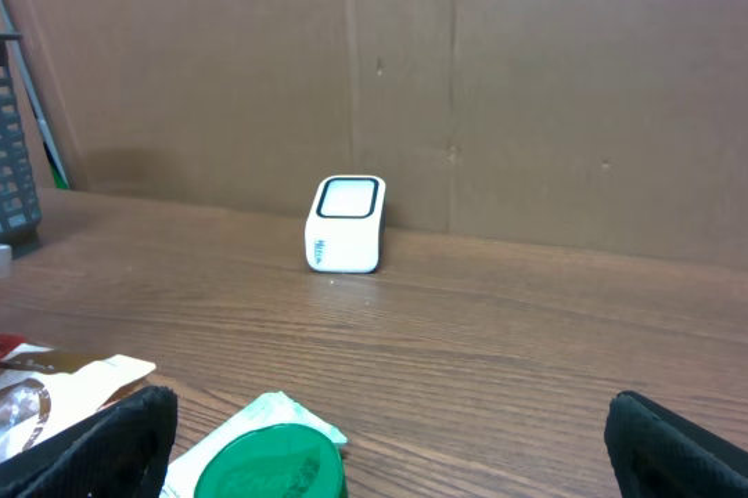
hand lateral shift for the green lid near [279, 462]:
Left by 5.4 cm.
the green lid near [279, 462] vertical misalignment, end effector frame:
Down by 10.7 cm.
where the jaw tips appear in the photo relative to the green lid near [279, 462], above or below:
Above.
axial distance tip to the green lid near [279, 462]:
7.6 cm.
